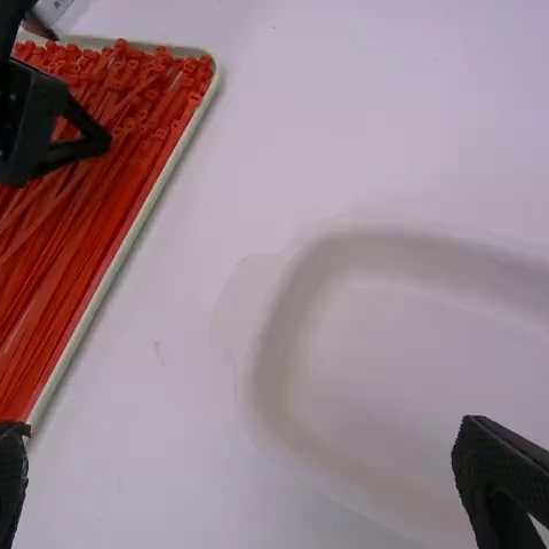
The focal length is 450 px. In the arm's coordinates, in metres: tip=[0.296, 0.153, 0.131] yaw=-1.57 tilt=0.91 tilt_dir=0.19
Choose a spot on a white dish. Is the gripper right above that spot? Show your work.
White dish: at (422, 355)
Spot straight below the gripper: (315, 468)
Gap right in the image ≈ 0.061 m
Gap up in the image ≈ 0.058 m
Image right, in the arm's axes = (cos(yaw), sin(yaw)) = (cos(-1.57), sin(-1.57)) = (0.001, -1.000)
Image up, in the arm's axes = (-sin(yaw), cos(yaw)) = (1.000, 0.001)
Move = gap right · image right + gap up · image up = 0.061 · (0.001, -1.000) + 0.058 · (1.000, 0.001) = (0.058, -0.061) m
New position = tip + move = (0.296, 0.153) + (0.058, -0.061) = (0.354, 0.092) m
Distance to move = √(0.058² + (-0.061)²) = 0.084 m
Lined up (within 0.02 m)? 0.084 ≥ 0.02, so no
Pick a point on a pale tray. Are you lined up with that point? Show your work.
Pale tray: at (45, 254)
Spot straight below the gripper: (315, 468)
Gap right in the image ≈ -0.188 m
Gap up in the image ≈ 0.149 m
Image right, in the arm's axes = (cos(yaw), sin(yaw)) = (cos(-1.57), sin(-1.57)) = (0.001, -1.000)
Image up, in the arm's axes = (-sin(yaw), cos(yaw)) = (1.000, 0.001)
Move = gap right · image right + gap up · image up = -0.188 · (0.001, -1.000) + 0.149 · (1.000, 0.001) = (0.149, 0.188) m
New position = tip + move = (0.296, 0.153) + (0.149, 0.188) = (0.445, 0.341) m
Distance to move = √(0.149² + 0.188²) = 0.240 m
Lined up (within 0.02 m)? 0.240 ≥ 0.02, so no
